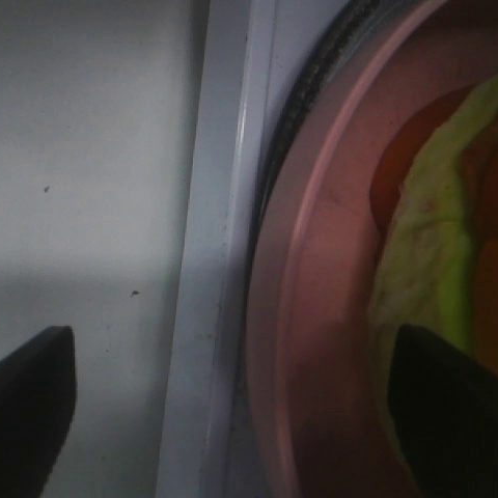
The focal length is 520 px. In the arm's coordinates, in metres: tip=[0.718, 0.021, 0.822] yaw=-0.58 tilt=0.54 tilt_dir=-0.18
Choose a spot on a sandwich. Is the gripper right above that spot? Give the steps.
Sandwich: pixel (433, 239)
Where the gripper would land: (236, 363)
Gap right in the picture ~ 0.066 m
Gap up in the picture ~ 0.024 m
Picture right, in the arm's axes = (cos(yaw), sin(yaw)) = (cos(-0.58), sin(-0.58)) = (0.836, -0.548)
Picture up, in the arm's axes = (-sin(yaw), cos(yaw)) = (0.548, 0.836)
Move = gap right * picture right + gap up * picture up = 0.066 * (0.836, -0.548) + 0.024 * (0.548, 0.836) = (0.068, -0.016) m
New position = tip + move = (0.718, 0.021) + (0.068, -0.016) = (0.786, 0.005) m
Distance to move = sqrt(0.068**2 + (-0.016)**2) = 0.070 m
Lined up (within 0.02 m)? 0.070 >= 0.02, so no
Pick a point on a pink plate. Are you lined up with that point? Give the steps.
Pink plate: pixel (319, 260)
Where the gripper would land: (236, 363)
Gap right in the picture ~ 0.038 m
Gap up in the picture ~ 0.017 m
Picture right, in the arm's axes = (cos(yaw), sin(yaw)) = (cos(-0.58), sin(-0.58)) = (0.836, -0.548)
Picture up, in the arm's axes = (-sin(yaw), cos(yaw)) = (0.548, 0.836)
Move = gap right * picture right + gap up * picture up = 0.038 * (0.836, -0.548) + 0.017 * (0.548, 0.836) = (0.041, -0.007) m
New position = tip + move = (0.718, 0.021) + (0.041, -0.007) = (0.759, 0.014) m
Distance to move = sqrt(0.041**2 + (-0.007)**2) = 0.042 m
Lined up (within 0.02 m)? 0.042 >= 0.02, so no
